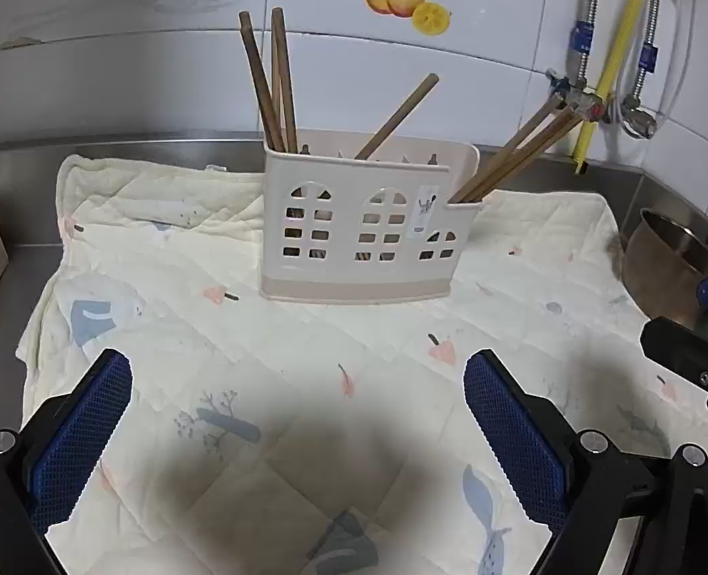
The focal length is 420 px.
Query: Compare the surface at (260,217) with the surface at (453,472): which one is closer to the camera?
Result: surface at (453,472)
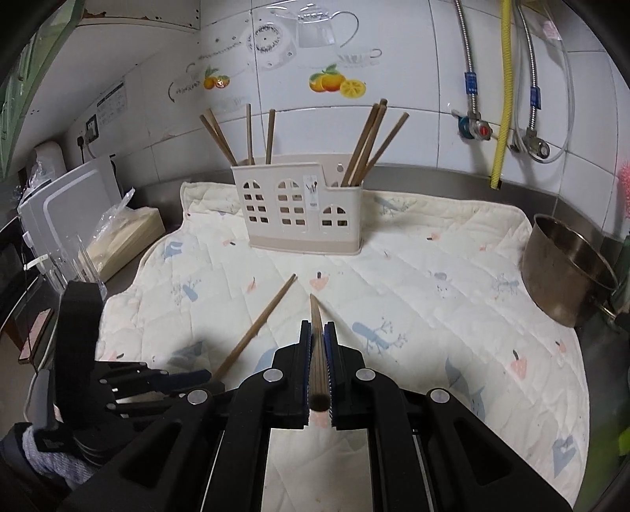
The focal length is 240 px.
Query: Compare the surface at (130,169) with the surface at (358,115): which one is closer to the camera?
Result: surface at (358,115)
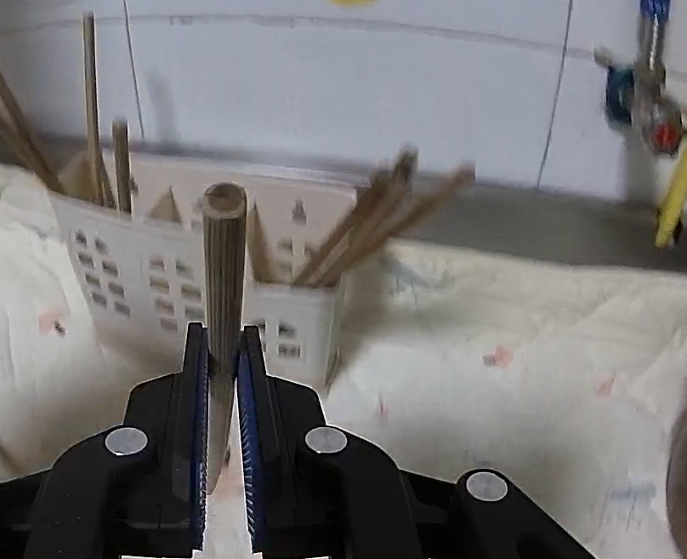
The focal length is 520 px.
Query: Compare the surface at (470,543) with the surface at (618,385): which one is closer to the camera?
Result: surface at (470,543)
